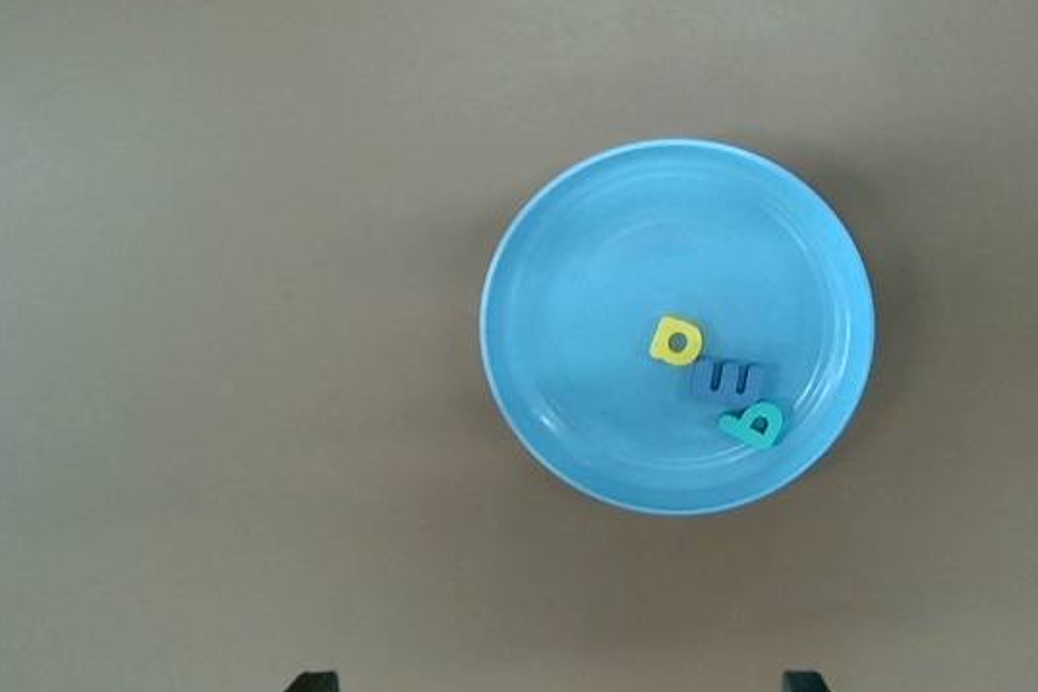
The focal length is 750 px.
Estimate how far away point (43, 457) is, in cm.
47.3
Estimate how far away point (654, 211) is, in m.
0.37
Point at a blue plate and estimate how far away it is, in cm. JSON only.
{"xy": [692, 230], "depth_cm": 37.3}
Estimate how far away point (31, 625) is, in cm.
53.2
